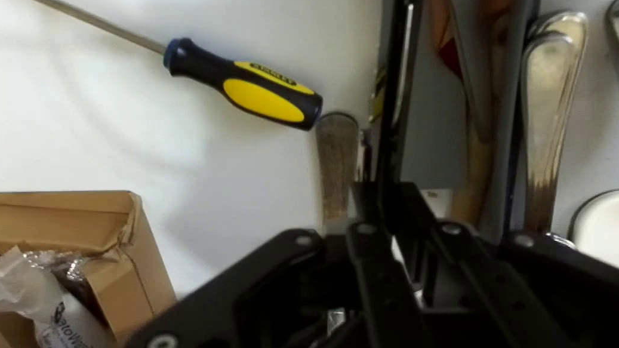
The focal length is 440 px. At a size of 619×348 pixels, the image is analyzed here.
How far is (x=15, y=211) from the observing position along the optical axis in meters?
0.336

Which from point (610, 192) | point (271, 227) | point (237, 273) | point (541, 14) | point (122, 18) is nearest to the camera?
point (237, 273)

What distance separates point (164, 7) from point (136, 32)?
0.081 ft

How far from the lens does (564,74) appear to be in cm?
22.1

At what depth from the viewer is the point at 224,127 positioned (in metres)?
0.287

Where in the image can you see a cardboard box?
[48,220]

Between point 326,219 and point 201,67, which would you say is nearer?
point 201,67

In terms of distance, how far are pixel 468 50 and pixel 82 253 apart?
0.284m

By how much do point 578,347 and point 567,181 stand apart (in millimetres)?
230

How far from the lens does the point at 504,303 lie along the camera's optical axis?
3.55 inches

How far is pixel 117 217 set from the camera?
330mm

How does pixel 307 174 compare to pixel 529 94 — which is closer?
pixel 529 94

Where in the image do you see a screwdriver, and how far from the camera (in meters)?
(202, 65), 0.247 meters

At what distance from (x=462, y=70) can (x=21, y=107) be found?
0.285 m

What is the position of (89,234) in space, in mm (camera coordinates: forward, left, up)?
(316, 160, -44)

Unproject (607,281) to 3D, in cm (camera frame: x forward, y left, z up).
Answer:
(10.4, -6.9, -2.5)

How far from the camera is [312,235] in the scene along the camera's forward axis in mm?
122

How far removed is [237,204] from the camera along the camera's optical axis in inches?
12.78

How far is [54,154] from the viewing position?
0.314 meters
